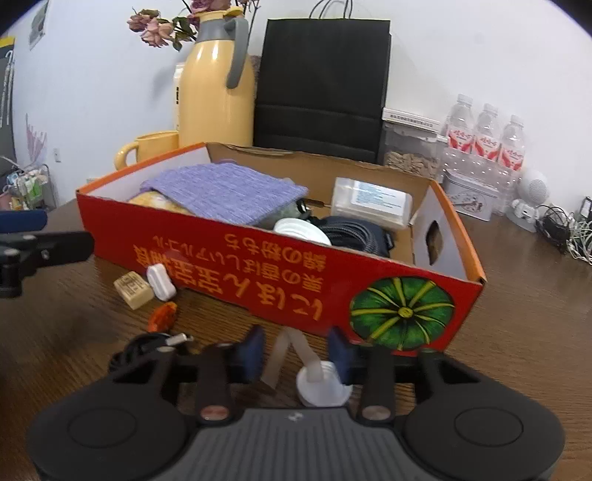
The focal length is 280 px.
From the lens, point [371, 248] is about 19 cm away.
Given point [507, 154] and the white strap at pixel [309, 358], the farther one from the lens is point [507, 154].
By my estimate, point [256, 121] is 51 cm from the camera.
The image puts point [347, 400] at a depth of 14 cm.
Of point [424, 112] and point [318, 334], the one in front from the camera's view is point [318, 334].
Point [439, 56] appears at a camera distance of 39 cm.
